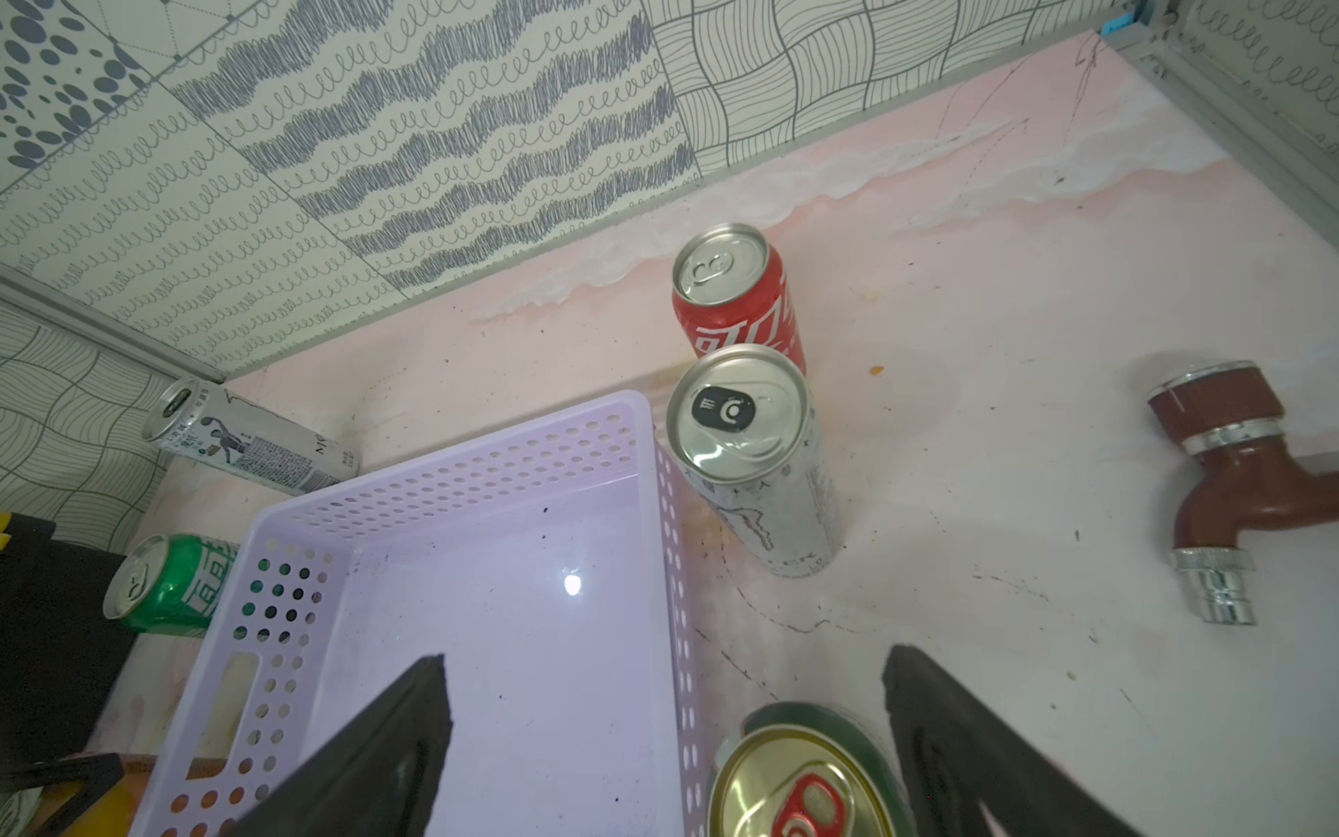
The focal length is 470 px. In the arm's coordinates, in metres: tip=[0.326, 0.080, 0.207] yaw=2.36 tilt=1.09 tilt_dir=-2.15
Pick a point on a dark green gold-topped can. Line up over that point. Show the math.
Dark green gold-topped can: pixel (805, 782)
Going straight down, the gripper lands at: (755, 706)
Offset right in the picture ≈ 0.014 m
Offset up in the picture ≈ -0.018 m
Picture right, in the arm's axes = (cos(yaw), sin(yaw)) = (cos(2.36), sin(2.36)) = (-0.710, 0.704)
Picture up, in the arm's axes = (-sin(yaw), cos(yaw)) = (-0.704, -0.710)
Move = offset right · picture right + offset up · picture up = 0.014 · (-0.710, 0.704) + (-0.018) · (-0.704, -0.710) = (0.003, 0.023) m
New position = tip + move = (0.326, 0.080) + (0.003, 0.023) = (0.329, 0.103) m
Length of the move = √(0.003² + 0.023²) = 0.023 m
Lined up to begin with (within 0.02 m)? 0.023 ≥ 0.02, so no
